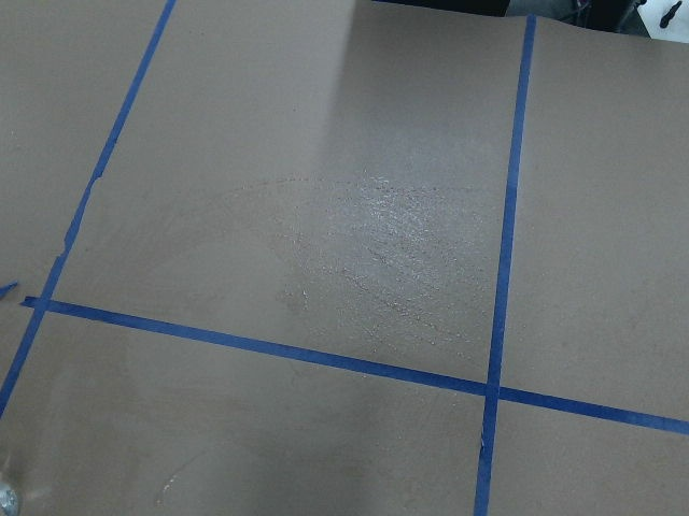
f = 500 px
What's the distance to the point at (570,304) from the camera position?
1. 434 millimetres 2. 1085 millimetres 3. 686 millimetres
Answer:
1.
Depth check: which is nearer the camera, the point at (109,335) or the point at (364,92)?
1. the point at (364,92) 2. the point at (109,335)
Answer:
2.
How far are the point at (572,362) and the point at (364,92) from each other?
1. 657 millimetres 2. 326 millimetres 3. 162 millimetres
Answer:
2.
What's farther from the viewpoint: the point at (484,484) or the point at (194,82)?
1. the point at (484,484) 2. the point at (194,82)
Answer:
2.
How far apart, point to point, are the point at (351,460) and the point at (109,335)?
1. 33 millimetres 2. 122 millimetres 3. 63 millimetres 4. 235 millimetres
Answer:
4.
